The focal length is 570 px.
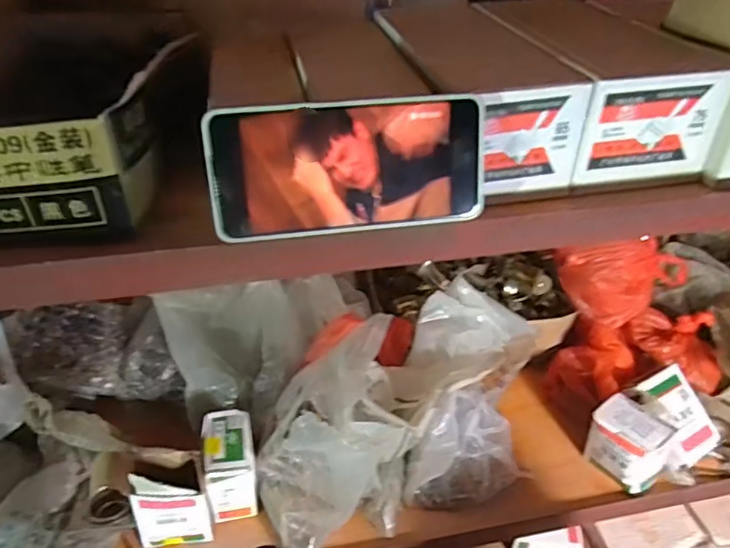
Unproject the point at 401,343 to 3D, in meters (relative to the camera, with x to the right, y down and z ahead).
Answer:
(0.047, 0.090, 0.743)

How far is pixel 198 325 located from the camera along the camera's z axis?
2.396 feet

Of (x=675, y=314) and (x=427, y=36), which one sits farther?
(x=675, y=314)

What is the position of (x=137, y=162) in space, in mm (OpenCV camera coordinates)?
(-144, -70, 361)

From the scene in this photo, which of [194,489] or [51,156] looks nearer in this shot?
[51,156]

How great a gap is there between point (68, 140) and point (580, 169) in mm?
332

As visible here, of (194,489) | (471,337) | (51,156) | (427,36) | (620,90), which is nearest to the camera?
(51,156)

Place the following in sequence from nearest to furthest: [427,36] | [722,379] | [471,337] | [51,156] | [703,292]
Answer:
[51,156]
[427,36]
[471,337]
[722,379]
[703,292]

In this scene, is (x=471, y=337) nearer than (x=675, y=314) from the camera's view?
Yes

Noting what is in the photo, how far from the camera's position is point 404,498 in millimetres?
642

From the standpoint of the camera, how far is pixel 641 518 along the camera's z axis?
31.84 inches

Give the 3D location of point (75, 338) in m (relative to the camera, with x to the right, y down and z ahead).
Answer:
(-0.370, 0.083, 0.732)

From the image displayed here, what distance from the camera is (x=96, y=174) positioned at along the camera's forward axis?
1.094ft

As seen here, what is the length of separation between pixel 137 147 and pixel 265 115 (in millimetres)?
92

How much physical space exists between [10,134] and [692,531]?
915 mm

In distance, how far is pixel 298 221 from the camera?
1.150 feet

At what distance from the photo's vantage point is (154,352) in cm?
71.6

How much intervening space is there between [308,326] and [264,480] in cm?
19.0

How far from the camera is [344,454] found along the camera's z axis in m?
0.543

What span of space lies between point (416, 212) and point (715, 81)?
22.6cm

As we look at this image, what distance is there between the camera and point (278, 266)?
381 mm

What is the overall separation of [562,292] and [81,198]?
0.670 m

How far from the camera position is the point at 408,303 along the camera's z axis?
79.6 cm
